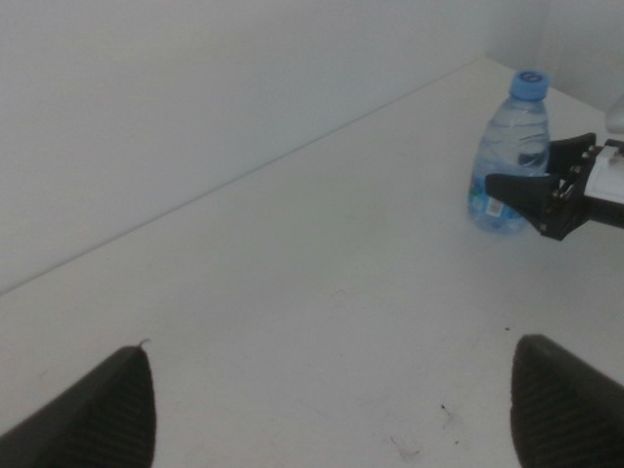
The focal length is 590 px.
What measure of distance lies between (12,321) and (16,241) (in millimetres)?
79

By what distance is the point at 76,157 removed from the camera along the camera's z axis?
0.56 meters

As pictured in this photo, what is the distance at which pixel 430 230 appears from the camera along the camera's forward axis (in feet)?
2.08

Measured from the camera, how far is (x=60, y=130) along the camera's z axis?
53.8 centimetres

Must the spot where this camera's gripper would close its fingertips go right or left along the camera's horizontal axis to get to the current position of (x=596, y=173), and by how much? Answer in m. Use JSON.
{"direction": "right", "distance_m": 0.232}

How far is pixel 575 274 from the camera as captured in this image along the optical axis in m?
0.58

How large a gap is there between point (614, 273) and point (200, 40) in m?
0.46

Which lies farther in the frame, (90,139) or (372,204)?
(372,204)

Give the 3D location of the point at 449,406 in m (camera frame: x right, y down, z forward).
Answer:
(0.113, 0.142, 0.485)

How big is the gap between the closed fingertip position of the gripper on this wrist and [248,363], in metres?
0.42

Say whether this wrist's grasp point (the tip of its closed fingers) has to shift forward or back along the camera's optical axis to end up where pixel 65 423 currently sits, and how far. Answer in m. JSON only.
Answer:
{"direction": "back", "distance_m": 0.033}

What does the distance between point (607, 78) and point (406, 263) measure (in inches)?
21.48

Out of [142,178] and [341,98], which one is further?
[341,98]

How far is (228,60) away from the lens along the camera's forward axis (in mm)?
602

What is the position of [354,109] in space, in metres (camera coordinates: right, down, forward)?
(0.055, -0.161, 0.764)

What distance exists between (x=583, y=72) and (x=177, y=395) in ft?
2.63

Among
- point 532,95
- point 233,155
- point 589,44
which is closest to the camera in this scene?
point 532,95

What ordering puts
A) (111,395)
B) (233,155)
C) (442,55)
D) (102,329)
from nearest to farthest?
(111,395) → (102,329) → (233,155) → (442,55)

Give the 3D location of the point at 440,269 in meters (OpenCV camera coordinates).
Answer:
(0.129, 0.036, 0.593)

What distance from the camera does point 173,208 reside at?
2.220 feet

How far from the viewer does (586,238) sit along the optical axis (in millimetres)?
612

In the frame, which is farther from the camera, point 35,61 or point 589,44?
point 589,44

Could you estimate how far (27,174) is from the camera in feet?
1.78

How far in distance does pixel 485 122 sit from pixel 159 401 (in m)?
0.53

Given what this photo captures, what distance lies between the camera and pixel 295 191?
69.5 cm

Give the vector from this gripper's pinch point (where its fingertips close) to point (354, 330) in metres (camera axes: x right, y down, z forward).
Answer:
(0.034, 0.061, 0.426)
